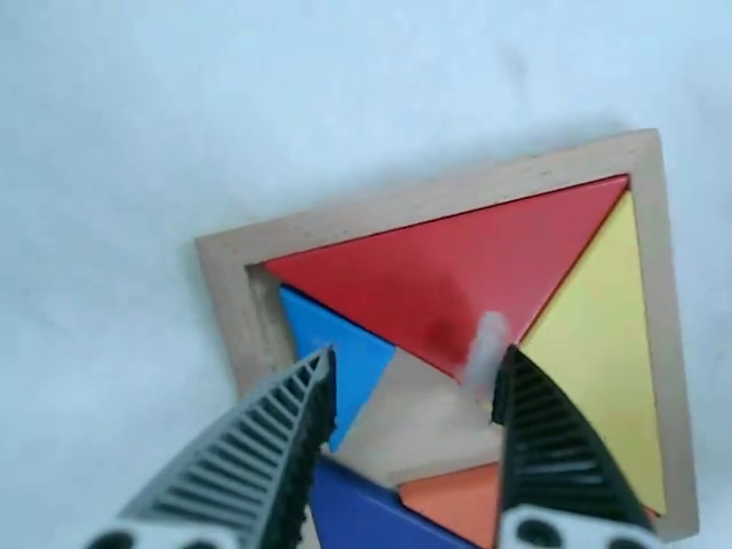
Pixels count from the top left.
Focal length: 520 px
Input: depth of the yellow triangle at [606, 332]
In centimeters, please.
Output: 14.3
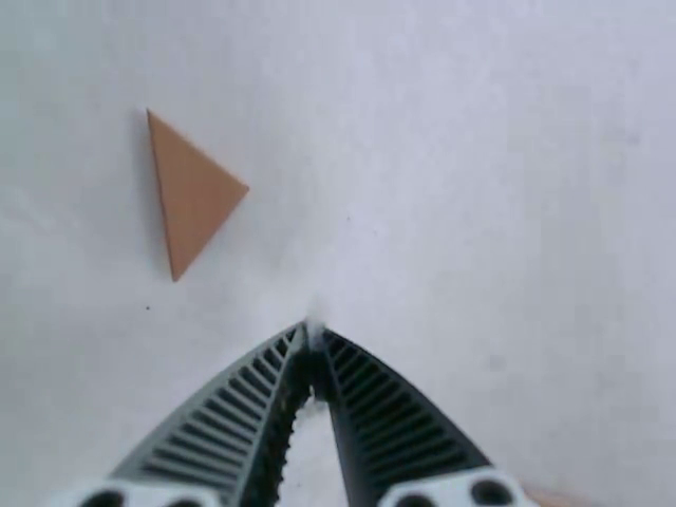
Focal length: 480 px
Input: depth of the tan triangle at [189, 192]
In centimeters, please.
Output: 13.3
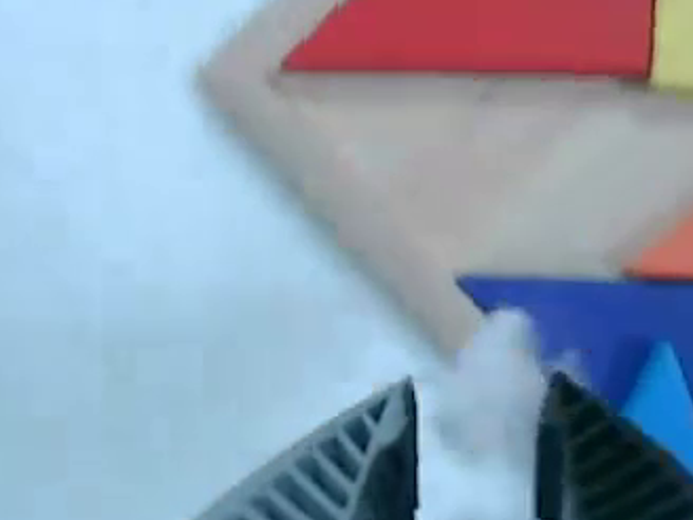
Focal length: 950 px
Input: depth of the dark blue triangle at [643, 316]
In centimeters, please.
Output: 17.0
